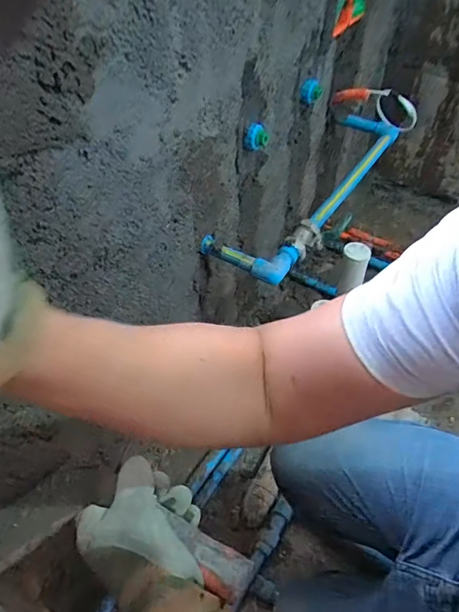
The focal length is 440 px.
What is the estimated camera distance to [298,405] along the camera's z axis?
12.42 inches

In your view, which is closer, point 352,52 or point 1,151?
point 1,151

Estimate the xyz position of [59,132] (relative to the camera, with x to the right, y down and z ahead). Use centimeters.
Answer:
(-16.2, -16.4, 42.1)

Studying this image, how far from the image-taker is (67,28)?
38.7cm

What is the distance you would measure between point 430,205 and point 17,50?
1.36 metres

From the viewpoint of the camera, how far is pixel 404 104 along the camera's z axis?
3.333 feet

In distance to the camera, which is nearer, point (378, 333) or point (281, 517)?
point (378, 333)

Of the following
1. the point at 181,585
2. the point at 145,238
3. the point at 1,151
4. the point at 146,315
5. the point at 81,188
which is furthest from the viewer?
the point at 146,315

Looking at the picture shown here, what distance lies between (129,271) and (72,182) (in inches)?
6.92

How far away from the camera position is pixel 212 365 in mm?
293

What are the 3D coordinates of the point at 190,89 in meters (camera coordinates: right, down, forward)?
(-0.051, -0.280, 0.573)

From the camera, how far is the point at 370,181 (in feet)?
4.67

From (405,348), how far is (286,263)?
1.560 ft

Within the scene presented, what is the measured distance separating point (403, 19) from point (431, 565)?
1.20 metres

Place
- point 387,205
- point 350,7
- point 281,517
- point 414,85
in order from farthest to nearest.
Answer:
1. point 387,205
2. point 414,85
3. point 350,7
4. point 281,517

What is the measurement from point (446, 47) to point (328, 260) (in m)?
0.59

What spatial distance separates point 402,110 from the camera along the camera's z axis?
1.07 metres

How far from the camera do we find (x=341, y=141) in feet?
3.83

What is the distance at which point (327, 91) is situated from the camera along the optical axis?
3.442 feet

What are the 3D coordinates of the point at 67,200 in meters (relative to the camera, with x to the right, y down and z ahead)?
(-0.171, -0.111, 0.468)

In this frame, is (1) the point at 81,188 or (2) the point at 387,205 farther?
(2) the point at 387,205

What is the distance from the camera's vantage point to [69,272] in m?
0.52

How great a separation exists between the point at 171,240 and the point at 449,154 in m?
1.05
